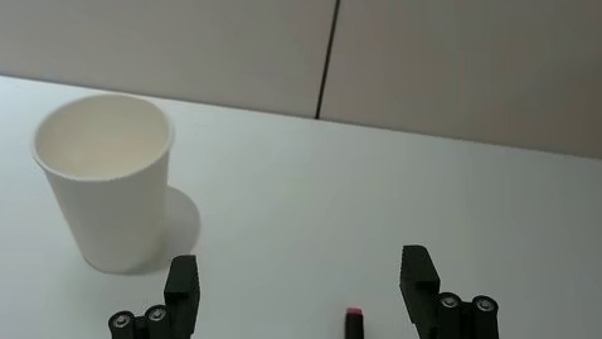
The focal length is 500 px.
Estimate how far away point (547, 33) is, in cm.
45.0
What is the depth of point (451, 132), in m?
0.532
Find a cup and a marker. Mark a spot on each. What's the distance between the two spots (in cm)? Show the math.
Cup: at (102, 148), depth ≈ 36.8 cm
Marker: at (354, 320), depth ≈ 34.7 cm
Offset in the image plane ≈ 22.0 cm
Depth offset = 36.8 − 34.7 = 2.1 cm
Distance = √(offset in the image plane² + depth offset²) = √(22.0² + 2.1²) = 22.1 cm
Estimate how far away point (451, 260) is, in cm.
41.6
